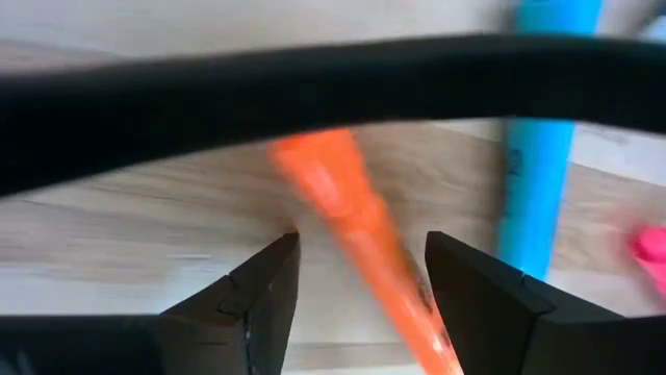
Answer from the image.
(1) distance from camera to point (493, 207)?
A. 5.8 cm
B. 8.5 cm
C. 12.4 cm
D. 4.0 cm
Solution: C.
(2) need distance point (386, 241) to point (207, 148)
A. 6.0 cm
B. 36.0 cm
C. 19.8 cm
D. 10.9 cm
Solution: A.
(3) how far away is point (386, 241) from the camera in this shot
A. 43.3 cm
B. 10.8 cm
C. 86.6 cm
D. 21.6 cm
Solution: B.
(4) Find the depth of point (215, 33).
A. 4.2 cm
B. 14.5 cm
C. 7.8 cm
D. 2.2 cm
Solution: C.
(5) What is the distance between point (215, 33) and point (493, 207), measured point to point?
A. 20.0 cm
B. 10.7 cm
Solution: B.
